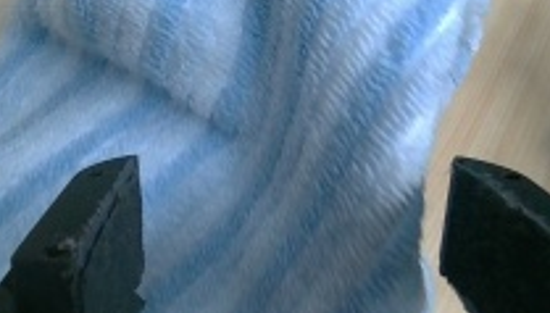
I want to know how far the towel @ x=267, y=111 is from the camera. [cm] 14.4 centimeters.
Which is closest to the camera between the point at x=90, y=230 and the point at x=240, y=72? The point at x=90, y=230.
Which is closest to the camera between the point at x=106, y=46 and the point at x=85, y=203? The point at x=85, y=203.
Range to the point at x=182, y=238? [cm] 14.6 centimeters.
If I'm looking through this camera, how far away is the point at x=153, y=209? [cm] 15.1 centimeters.
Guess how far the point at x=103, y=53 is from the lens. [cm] 16.1 centimeters.
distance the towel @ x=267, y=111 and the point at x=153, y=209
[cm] 4.0 centimeters.
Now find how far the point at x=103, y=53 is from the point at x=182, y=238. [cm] 5.8 centimeters.
